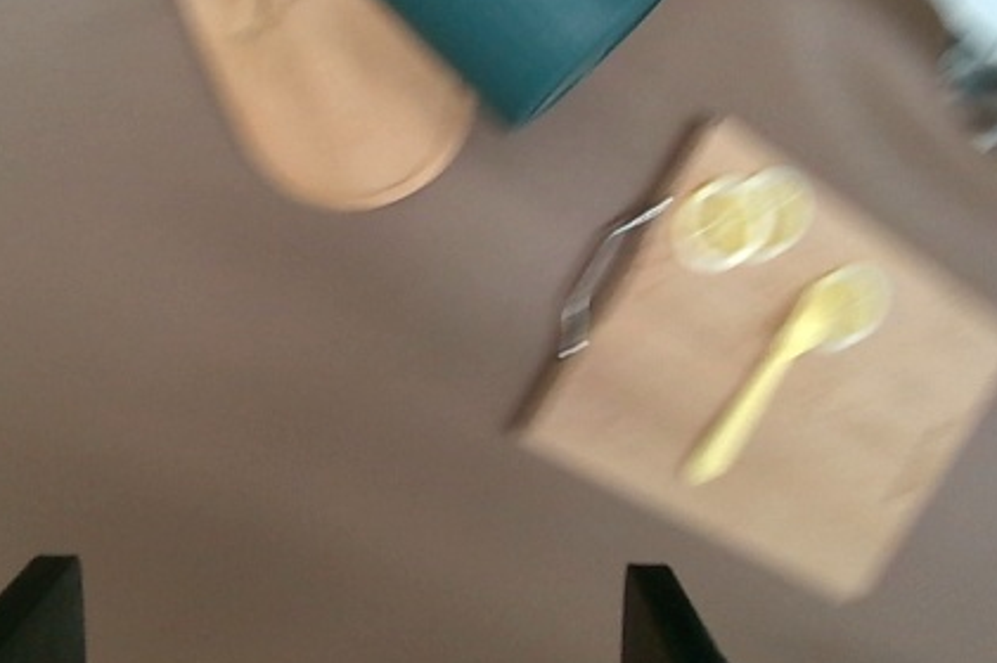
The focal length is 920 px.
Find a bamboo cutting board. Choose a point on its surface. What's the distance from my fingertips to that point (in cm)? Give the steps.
Where the fingertips would meet: at (354, 615), depth ≈ 16.4 cm
Bamboo cutting board: at (865, 425), depth ≈ 66.7 cm
Ahead = object depth - fingertip depth = 66.7 - 16.4 = 50.3 cm
Right of the fingertips ≈ 34.1 cm
Down from the fingertips ≈ 5.2 cm
Straight-line distance = √(ahead² + right² + down²) = √(50.3² + 34.1² + 5.2²) = 61.0 cm
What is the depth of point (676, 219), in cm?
58.4
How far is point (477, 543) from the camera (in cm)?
61.8
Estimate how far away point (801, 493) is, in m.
0.665
